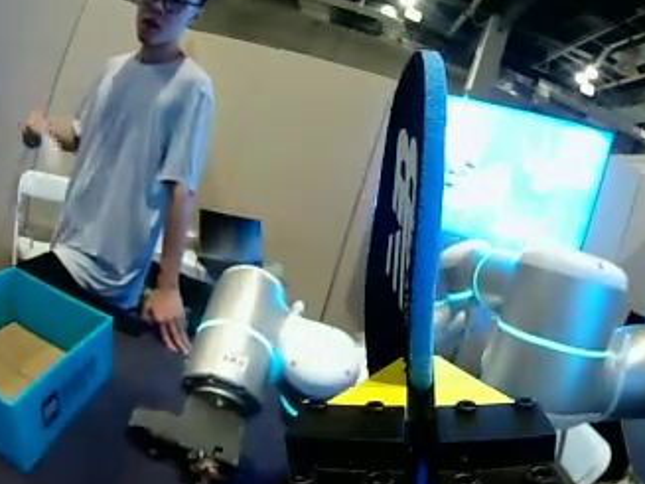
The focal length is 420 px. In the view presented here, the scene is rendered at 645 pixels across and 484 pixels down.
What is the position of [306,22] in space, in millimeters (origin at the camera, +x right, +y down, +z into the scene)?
(-435, -3755, 6577)

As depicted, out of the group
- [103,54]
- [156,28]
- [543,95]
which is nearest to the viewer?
[156,28]

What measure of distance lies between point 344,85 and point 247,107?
58.6cm

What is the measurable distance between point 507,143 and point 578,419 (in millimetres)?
1600

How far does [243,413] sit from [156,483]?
1.101ft

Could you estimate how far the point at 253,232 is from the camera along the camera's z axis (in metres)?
2.17

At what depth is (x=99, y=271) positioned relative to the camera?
102.9 cm

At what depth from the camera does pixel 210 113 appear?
3.431 ft

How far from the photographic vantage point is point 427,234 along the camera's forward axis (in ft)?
0.30

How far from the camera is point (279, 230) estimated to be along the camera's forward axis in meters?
2.41

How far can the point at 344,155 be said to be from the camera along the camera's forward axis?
7.663ft

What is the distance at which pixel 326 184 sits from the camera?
2.36 m

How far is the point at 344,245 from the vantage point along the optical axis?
7.871ft

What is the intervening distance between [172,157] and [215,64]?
162.7 cm

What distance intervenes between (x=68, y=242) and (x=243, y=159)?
146.9 cm

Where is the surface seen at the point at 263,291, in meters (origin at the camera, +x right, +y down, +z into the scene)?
(-0.078, 0.064, 0.536)

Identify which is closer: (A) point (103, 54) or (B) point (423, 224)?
(B) point (423, 224)

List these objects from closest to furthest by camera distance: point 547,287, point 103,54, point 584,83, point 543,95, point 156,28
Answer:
point 547,287 < point 156,28 < point 103,54 < point 584,83 < point 543,95

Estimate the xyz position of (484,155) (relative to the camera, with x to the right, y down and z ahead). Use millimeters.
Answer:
(730, -394, 1765)

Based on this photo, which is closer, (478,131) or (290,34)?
(478,131)

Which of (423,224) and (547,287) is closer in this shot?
(423,224)

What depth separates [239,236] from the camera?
2127 mm

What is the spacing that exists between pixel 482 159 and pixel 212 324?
1626mm
